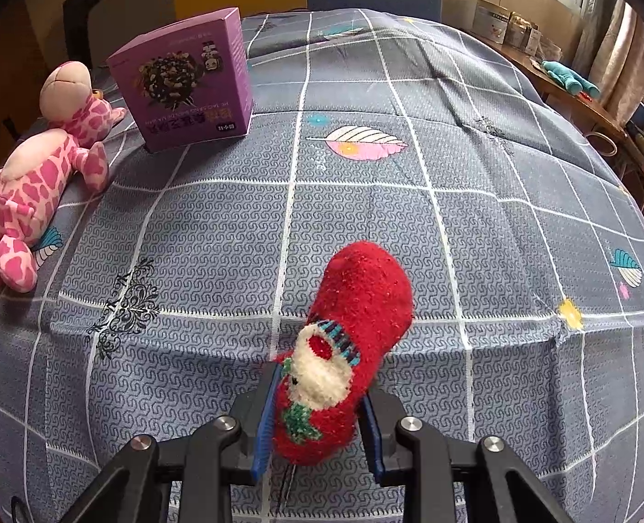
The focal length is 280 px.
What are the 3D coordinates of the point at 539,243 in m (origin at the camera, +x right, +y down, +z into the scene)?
(0.176, -0.020, 0.178)

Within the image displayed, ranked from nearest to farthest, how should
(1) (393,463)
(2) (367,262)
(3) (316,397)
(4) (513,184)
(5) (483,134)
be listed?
1. (1) (393,463)
2. (3) (316,397)
3. (2) (367,262)
4. (4) (513,184)
5. (5) (483,134)

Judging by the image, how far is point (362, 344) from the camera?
0.325 feet

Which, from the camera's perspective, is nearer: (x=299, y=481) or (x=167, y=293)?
(x=299, y=481)

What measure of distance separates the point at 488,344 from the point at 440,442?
9.6 centimetres

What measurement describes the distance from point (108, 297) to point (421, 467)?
195 mm

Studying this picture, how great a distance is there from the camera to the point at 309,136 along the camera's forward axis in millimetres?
233

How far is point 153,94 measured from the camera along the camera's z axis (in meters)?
0.175

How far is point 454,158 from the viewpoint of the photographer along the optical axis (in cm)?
22.3

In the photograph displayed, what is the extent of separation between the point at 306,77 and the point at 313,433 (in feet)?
1.263

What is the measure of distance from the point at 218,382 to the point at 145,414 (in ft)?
0.155

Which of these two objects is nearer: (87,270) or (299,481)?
(299,481)

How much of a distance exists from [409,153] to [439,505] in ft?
0.789

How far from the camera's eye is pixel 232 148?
0.742ft

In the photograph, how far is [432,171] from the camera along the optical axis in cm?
21.5

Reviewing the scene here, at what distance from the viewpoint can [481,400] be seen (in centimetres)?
12.0

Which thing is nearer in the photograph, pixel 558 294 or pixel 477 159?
pixel 558 294

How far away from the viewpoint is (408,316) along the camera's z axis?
0.116 meters

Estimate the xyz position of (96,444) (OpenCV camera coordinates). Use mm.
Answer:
(-129, 98, 94)

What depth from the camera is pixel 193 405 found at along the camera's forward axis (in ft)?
0.385

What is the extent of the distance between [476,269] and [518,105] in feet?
1.017

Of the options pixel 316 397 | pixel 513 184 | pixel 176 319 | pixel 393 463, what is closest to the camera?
pixel 393 463

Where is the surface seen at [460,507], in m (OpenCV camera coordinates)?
(0.072, 0.120, 0.087)
